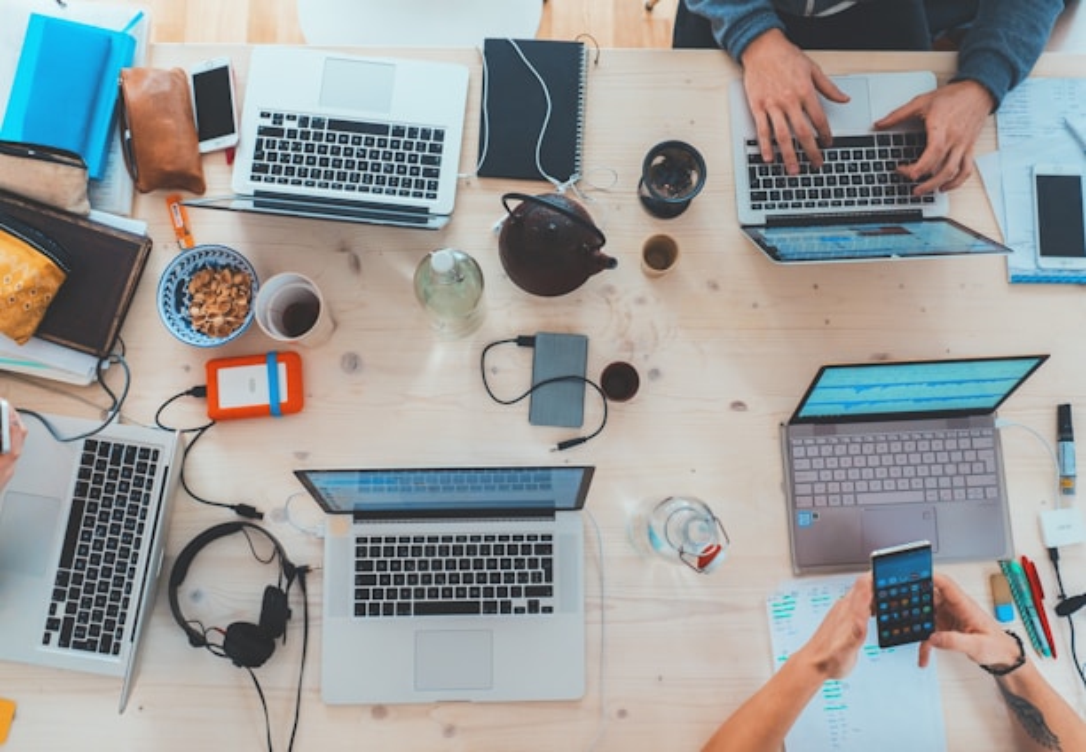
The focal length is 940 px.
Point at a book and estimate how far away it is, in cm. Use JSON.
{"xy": [531, 110], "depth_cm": 138.0}
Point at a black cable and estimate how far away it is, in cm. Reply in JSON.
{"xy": [187, 449], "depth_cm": 131.0}
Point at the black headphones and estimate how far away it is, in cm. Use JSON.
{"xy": [238, 632], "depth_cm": 122.0}
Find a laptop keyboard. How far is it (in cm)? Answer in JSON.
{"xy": [102, 548], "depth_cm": 124.0}
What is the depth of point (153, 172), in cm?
132.0
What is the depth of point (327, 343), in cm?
133.7
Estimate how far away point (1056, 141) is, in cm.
138.9
